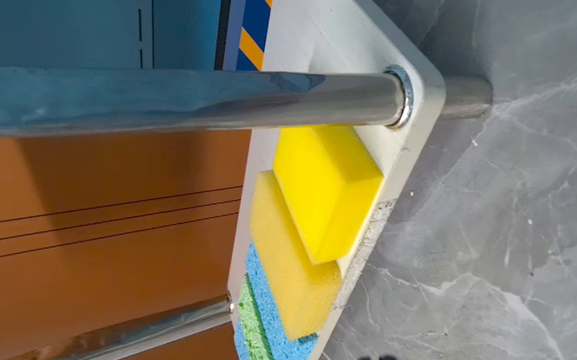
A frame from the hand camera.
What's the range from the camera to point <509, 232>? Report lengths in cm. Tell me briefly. The distance between the lens and point <509, 232> is 21 centimetres.
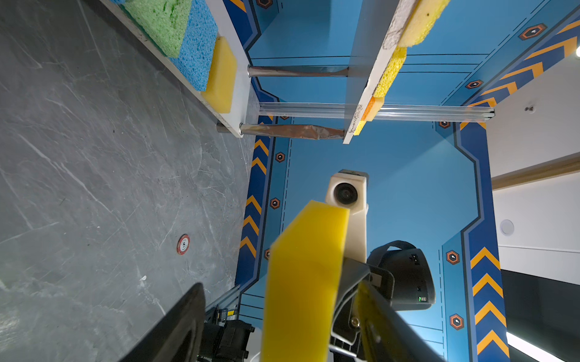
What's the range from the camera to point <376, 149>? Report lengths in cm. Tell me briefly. The distance between the lens and point <376, 149> is 88 centimetres.
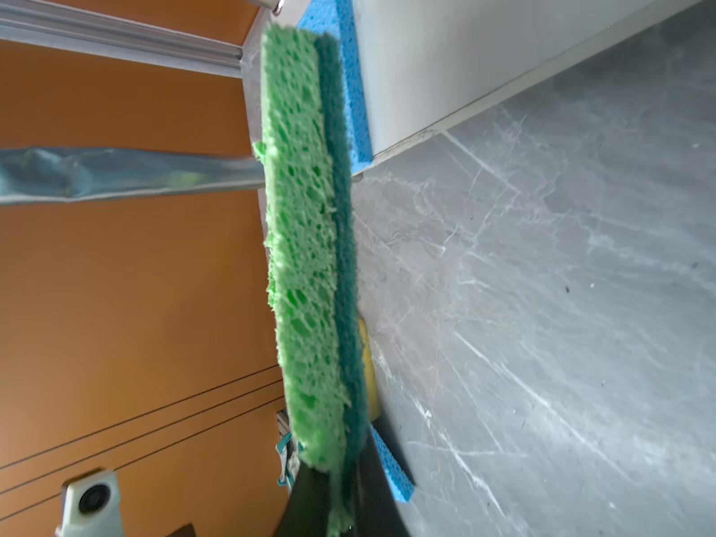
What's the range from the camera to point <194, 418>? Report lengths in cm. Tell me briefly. The distance between the lens and point <194, 418> is 59 centimetres.
